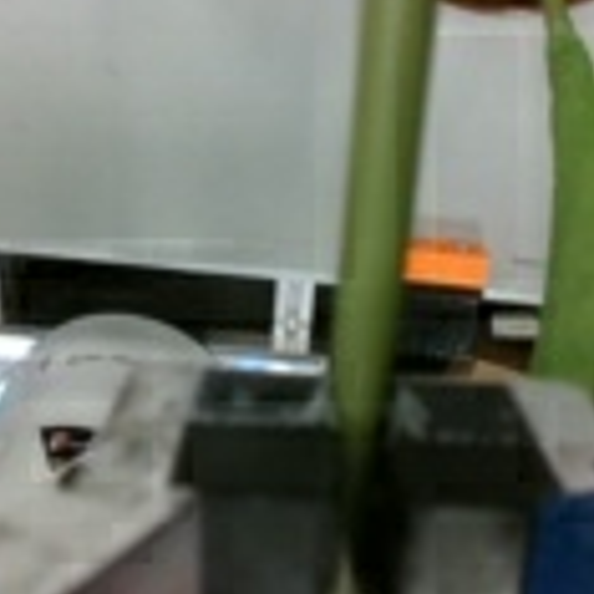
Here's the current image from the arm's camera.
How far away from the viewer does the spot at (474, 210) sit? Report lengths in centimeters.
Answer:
Looks like 32.8 cm.
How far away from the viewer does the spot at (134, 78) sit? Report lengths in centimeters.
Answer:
Looks like 31.7 cm.
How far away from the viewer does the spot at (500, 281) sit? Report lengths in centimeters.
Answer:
Looks like 33.9 cm.
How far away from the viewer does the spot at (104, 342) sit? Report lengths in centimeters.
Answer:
Looks like 45.3 cm.
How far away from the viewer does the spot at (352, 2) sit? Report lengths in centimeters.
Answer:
Looks like 29.8 cm.
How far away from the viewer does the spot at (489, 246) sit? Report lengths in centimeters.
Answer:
Looks like 33.4 cm.
